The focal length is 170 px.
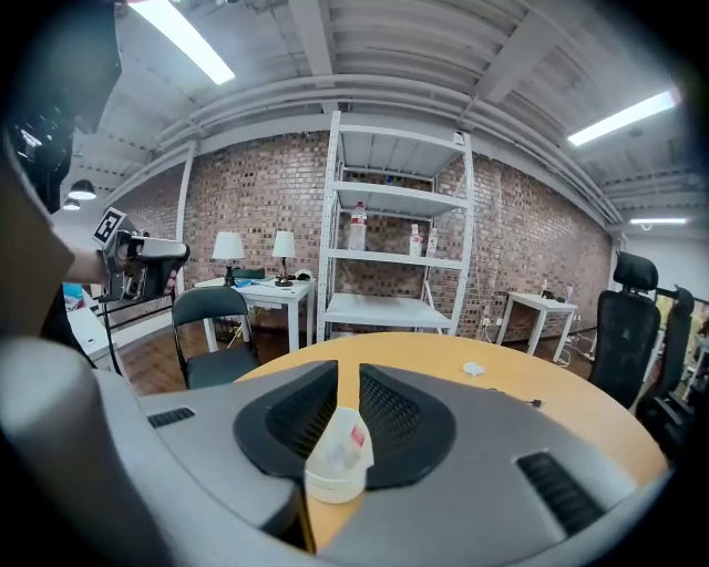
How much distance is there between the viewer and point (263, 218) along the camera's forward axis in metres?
1.597

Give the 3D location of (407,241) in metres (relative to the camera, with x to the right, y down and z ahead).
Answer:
(0.516, -0.382, 1.531)

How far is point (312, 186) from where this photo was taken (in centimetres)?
150.2

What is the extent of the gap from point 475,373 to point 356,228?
3.071 feet

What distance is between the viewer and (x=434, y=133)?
4.254 ft

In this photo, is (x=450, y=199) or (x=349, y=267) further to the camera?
(x=349, y=267)

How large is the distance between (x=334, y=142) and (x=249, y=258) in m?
1.446

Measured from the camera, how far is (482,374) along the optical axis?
0.329m

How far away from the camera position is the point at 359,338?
52.8 cm

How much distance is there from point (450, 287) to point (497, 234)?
32.12 inches

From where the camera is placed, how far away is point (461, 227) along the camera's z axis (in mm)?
1474

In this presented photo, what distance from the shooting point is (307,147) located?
1.426 m

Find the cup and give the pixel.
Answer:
[332,480]

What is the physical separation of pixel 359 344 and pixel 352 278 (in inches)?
45.25

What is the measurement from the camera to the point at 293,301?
0.953m

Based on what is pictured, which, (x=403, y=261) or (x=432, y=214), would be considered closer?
(x=403, y=261)

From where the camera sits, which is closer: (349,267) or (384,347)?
(384,347)

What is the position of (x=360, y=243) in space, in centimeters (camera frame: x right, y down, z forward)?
(4.9, -24.8, 104.6)
